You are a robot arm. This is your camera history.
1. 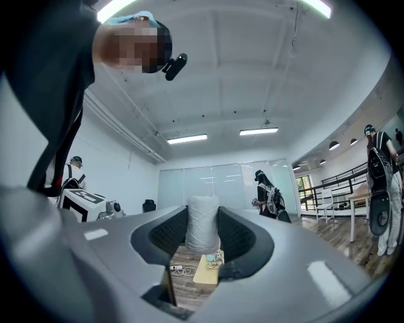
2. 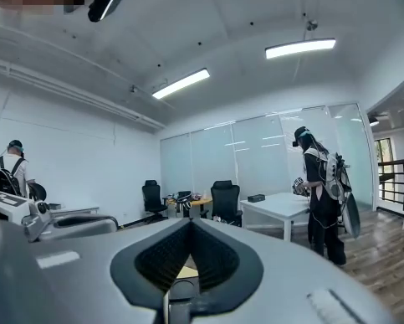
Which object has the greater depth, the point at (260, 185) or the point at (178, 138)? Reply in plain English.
For the point at (260, 185) versus the point at (178, 138), the deeper object is the point at (178, 138).
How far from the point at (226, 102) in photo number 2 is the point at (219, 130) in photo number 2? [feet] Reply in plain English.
Measured in 3D, the distance from the point at (219, 130) in photo number 2 to the point at (226, 102) in photo number 2 is 2.3 feet.
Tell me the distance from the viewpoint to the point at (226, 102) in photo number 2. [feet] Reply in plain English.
The estimated depth of the point at (226, 102) in photo number 2 from the camera is 8.9 feet.
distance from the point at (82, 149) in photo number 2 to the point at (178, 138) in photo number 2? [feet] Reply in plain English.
The point at (82, 149) in photo number 2 and the point at (178, 138) in photo number 2 sit about 7.4 feet from each other.
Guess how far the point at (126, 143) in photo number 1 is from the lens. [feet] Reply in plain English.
Measured from the camera, the point at (126, 143) in photo number 1 is 7.8 feet away.
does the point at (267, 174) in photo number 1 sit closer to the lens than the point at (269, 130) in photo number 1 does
No.
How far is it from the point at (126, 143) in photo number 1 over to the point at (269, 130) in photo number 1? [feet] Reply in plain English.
Going straight from the point at (126, 143) in photo number 1 to the point at (269, 130) in photo number 1 covers 13.6 feet.
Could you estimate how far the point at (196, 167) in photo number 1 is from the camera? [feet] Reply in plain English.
Along the camera's viewing axis, the point at (196, 167) in photo number 1 is 11.2 feet out.
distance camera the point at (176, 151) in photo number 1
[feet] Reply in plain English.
Along the camera's viewing axis, the point at (176, 151) in photo number 1 is 12.5 feet out.
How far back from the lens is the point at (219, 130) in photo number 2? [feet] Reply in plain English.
In camera coordinates, the point at (219, 130) in photo number 2 has a depth of 9.0 feet.
